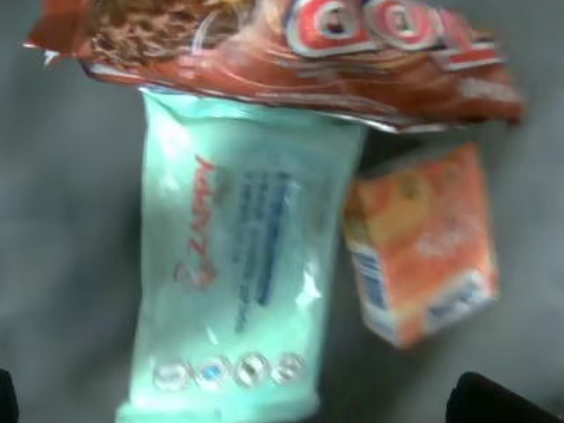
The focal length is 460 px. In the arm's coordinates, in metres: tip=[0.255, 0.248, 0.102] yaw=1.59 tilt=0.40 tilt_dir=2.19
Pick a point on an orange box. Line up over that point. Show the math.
Orange box: at (416, 212)
Going straight down, the gripper lands at: (161, 288)
Offset right in the image ≈ 0.095 m
Offset up in the image ≈ 0.025 m
Image right, in the arm's axes = (cos(yaw), sin(yaw)) = (cos(1.59), sin(1.59)) = (-0.019, 1.000)
Image up, in the arm's axes = (-sin(yaw), cos(yaw)) = (-1.000, -0.019)
Move = offset right × image right + offset up × image up = 0.095 × (-0.019, 1.000) + 0.025 × (-1.000, -0.019) = (-0.027, 0.095) m
Target = tip + move = (0.255, 0.248) + (-0.027, 0.095) = (0.228, 0.343) m
Length of the move = √((-0.027)² + 0.095²) = 0.099 m
Lined up already (within 0.02 m)? 0.099 ≥ 0.02, so no
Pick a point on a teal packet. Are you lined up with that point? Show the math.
Teal packet: at (249, 165)
Going straight down, the gripper lands at: (161, 288)
Offset right in the image ≈ 0.031 m
Offset up in the image ≈ 0.042 m
Image right, in the arm's axes = (cos(yaw), sin(yaw)) = (cos(1.59), sin(1.59)) = (-0.019, 1.000)
Image up, in the arm's axes = (-sin(yaw), cos(yaw)) = (-1.000, -0.019)
Move = offset right × image right + offset up × image up = 0.031 × (-0.019, 1.000) + 0.042 × (-1.000, -0.019) = (-0.043, 0.030) m
Target = tip + move = (0.255, 0.248) + (-0.043, 0.030) = (0.212, 0.278) m
Length of the move = √((-0.043)² + 0.030²) = 0.052 m
Lined up (within 0.02 m)? 0.052 ≥ 0.02, so no
